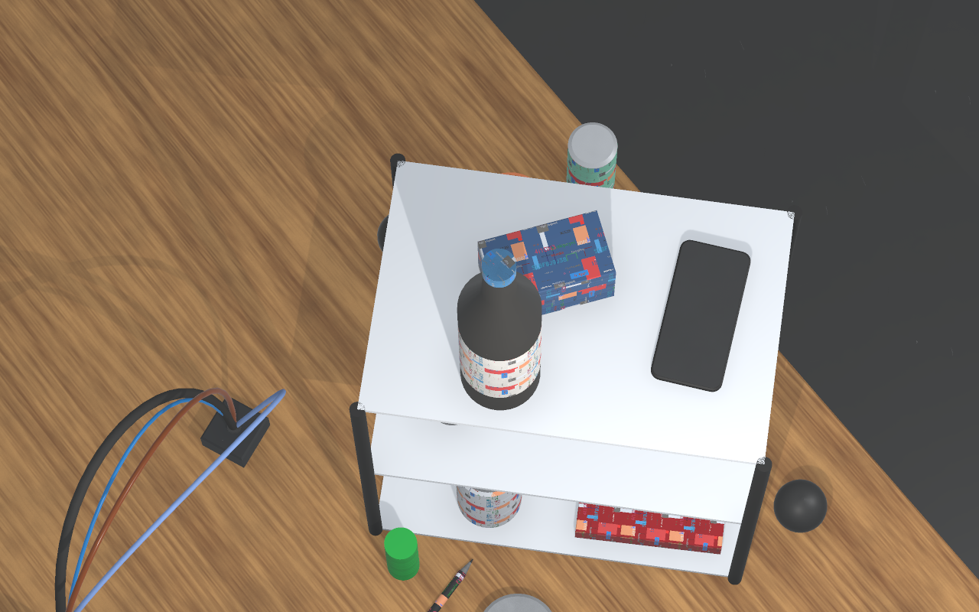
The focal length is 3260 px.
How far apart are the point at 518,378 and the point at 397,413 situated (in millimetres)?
144

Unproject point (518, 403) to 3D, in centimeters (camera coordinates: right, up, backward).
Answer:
(2.8, -9.2, -307.0)

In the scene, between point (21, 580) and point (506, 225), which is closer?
point (506, 225)

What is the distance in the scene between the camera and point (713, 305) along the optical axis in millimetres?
3100

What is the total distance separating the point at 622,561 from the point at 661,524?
60 millimetres

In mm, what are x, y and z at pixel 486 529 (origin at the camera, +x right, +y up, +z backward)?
(-4, -239, -3481)

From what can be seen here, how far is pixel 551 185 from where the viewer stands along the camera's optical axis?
3150 millimetres

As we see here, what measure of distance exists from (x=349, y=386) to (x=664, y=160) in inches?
44.56

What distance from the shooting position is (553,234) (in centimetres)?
306.1

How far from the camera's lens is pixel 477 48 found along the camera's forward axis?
3.668 meters

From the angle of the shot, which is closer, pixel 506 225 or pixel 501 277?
pixel 501 277

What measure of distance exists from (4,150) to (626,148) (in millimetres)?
1186

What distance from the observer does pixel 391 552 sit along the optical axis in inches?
133.35

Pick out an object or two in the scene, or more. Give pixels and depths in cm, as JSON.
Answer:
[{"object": "phone", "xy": [700, 316], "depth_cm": 309.7}, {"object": "can", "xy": [592, 156], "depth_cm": 348.1}]

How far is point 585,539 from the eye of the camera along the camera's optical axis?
347.7 centimetres

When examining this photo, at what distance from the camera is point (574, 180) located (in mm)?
3536

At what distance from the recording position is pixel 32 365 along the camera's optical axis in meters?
3.550
